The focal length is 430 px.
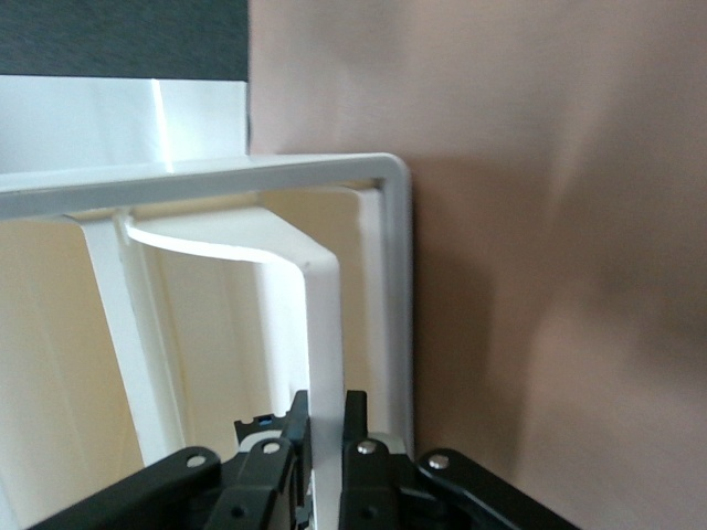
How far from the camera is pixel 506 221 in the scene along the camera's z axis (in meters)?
0.18

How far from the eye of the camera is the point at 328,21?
32.5 centimetres

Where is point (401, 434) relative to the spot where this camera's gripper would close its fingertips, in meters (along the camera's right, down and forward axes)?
(0.040, 0.047, 0.119)

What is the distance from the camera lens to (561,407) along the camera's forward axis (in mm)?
167

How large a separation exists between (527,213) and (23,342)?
288mm

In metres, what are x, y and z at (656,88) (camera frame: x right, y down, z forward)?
(0.085, -0.051, 0.120)

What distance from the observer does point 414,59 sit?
22.7 cm

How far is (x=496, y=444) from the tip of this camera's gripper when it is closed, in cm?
9.3

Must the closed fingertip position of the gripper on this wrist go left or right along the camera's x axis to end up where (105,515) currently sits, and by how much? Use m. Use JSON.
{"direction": "left", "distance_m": 0.044}

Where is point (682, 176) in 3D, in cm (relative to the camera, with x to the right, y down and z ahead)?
(9.0, -2.6, 11.7)

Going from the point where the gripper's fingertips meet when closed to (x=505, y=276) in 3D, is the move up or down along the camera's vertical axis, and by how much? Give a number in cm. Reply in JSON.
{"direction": "up", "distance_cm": 5.9}

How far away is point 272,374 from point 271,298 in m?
0.06

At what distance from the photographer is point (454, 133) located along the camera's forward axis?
20.5 cm

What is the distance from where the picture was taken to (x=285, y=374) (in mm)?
294

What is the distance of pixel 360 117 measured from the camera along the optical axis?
29.7 centimetres

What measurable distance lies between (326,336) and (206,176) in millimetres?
103

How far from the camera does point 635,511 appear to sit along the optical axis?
5.67 inches

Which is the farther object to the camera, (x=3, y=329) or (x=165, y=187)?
(x=3, y=329)

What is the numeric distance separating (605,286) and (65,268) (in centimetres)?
27.4

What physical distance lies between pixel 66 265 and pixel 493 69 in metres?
0.25

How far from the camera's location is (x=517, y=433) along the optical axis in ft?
0.63

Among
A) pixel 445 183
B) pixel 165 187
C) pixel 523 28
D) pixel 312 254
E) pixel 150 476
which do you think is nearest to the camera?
pixel 150 476

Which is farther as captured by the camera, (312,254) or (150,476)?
(312,254)

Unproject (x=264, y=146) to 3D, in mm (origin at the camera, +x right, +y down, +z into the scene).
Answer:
(-126, -168, 581)

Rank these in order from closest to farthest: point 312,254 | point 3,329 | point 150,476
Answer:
1. point 150,476
2. point 312,254
3. point 3,329

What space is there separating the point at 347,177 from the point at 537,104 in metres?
0.10

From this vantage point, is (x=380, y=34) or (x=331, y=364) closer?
(x=331, y=364)
